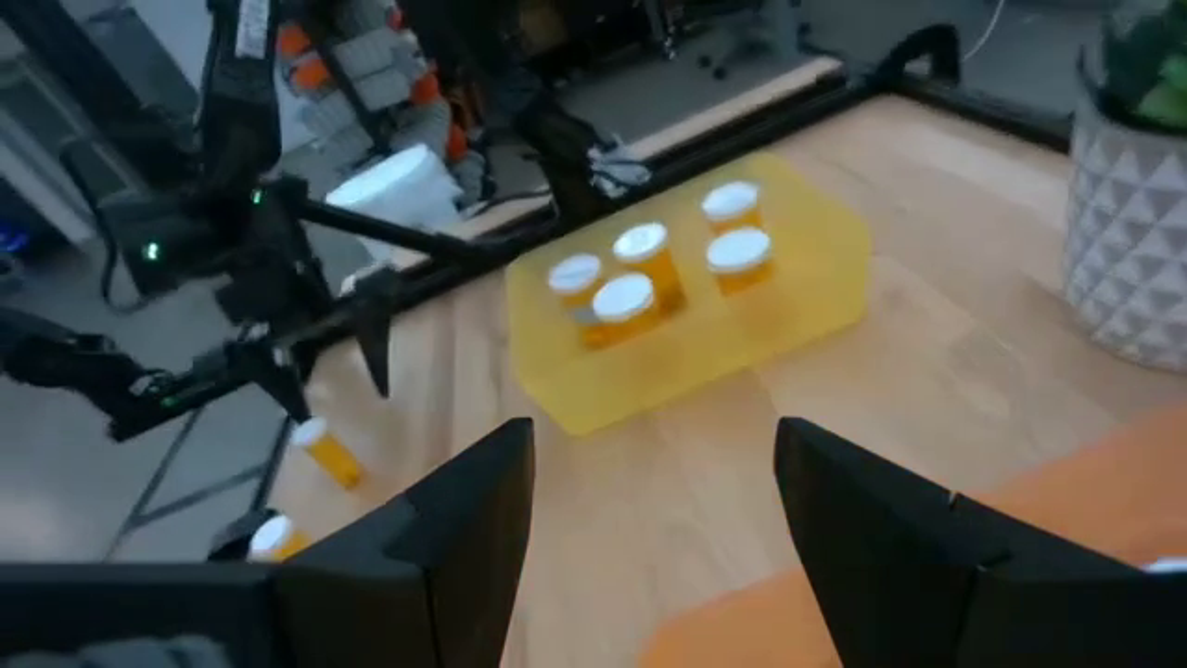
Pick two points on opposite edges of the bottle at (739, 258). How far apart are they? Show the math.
Real size ≈ 4.2 cm
Edge pixels: (711, 271), (769, 246)
Size in pixels = √((769 − 711)² + (271 − 246)²) = 63 px
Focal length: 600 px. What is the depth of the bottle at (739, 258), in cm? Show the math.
Depth = focal length × real size ÷ size in pixels = 600 × 4.2 ÷ 63 = 40.0 cm
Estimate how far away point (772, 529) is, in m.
0.327
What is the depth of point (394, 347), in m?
0.650
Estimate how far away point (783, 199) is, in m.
0.471
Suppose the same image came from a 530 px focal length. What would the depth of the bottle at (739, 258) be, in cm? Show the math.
Depth = focal length × real size ÷ size in pixels = 530 × 4.2 ÷ 63 = 35.3 cm
